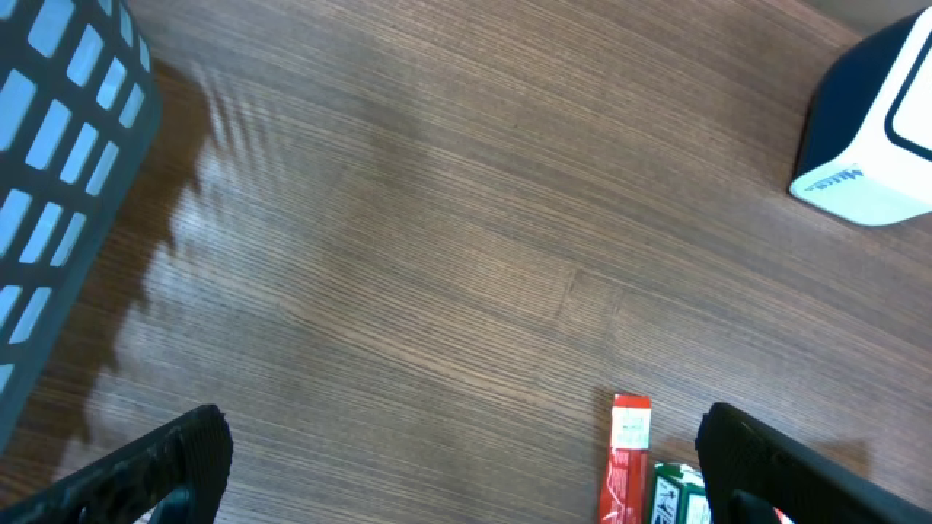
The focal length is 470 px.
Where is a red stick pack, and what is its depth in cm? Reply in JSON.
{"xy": [626, 470], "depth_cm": 29.9}
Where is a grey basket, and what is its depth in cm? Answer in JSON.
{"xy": [79, 95], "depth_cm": 19.0}
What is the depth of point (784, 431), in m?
0.330
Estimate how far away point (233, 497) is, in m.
0.264
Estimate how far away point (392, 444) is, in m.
0.283
